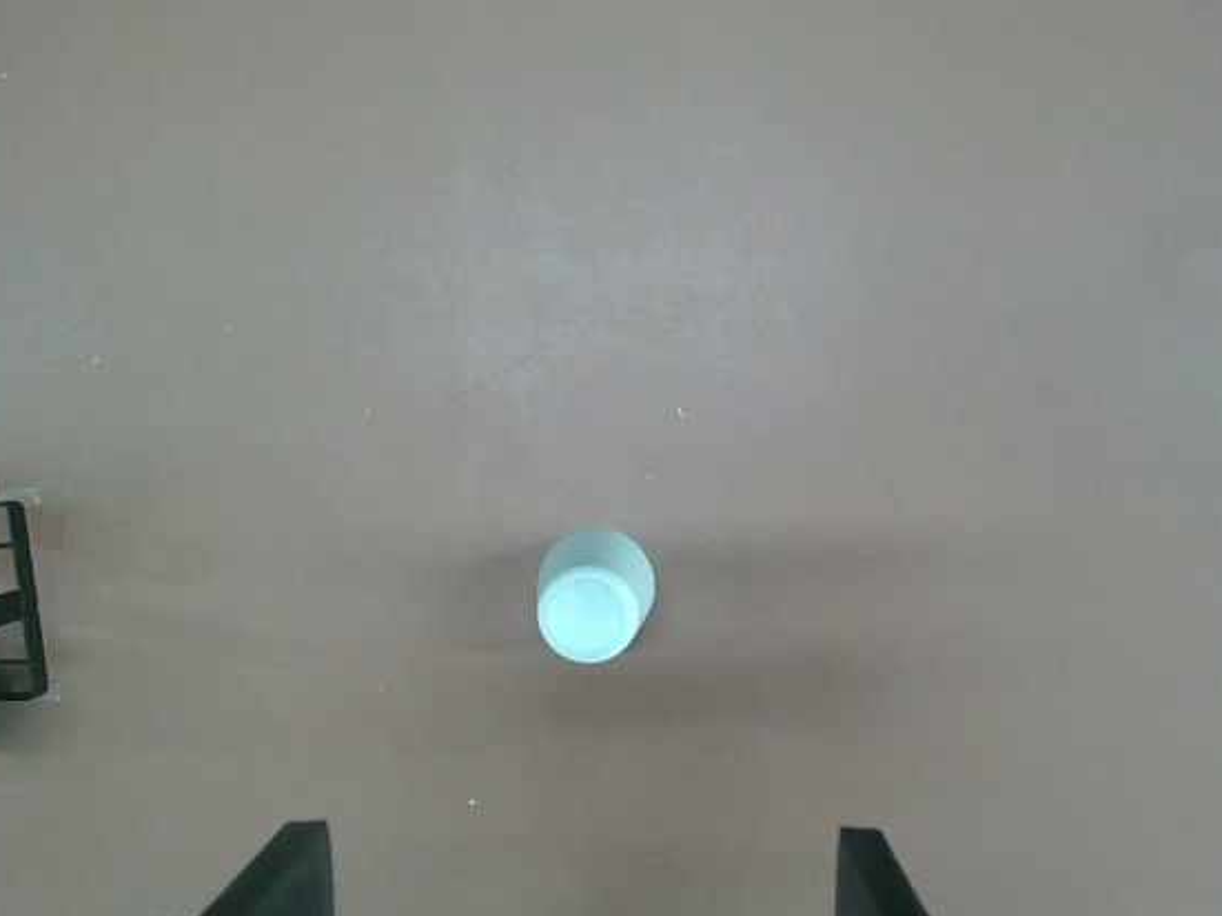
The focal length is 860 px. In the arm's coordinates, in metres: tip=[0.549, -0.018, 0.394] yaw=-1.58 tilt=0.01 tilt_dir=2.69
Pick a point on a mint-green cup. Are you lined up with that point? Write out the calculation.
Mint-green cup: at (595, 602)
Where the gripper would land: (631, 557)
Gap right in the image ~ -0.019 m
Gap up in the image ~ -0.017 m
Image right, in the arm's axes = (cos(yaw), sin(yaw)) = (cos(-1.58), sin(-1.58)) = (-0.009, -1.000)
Image up, in the arm's axes = (-sin(yaw), cos(yaw)) = (1.000, -0.009)
Move = gap right * image right + gap up * image up = -0.019 * (-0.009, -1.000) + (-0.017) * (1.000, -0.009) = (-0.017, 0.019) m
Target = tip + move = (0.549, -0.018) + (-0.017, 0.019) = (0.532, 0.001) m
Length of the move = sqrt((-0.017)**2 + 0.019**2) = 0.025 m
Lined up (within 0.02 m)? 0.025 >= 0.02, so no
